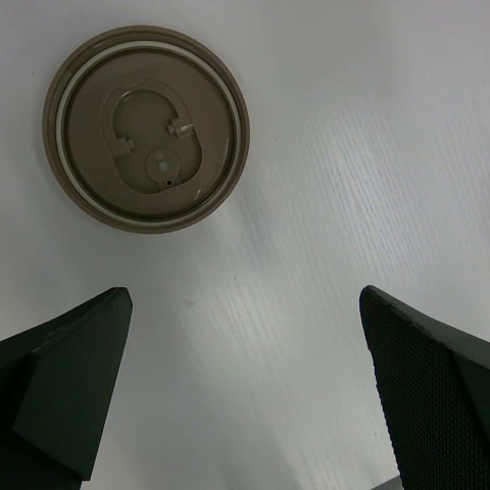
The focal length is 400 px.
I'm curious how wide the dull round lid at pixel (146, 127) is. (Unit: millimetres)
117 mm

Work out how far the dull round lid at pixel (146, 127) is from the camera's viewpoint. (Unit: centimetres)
23.8 cm

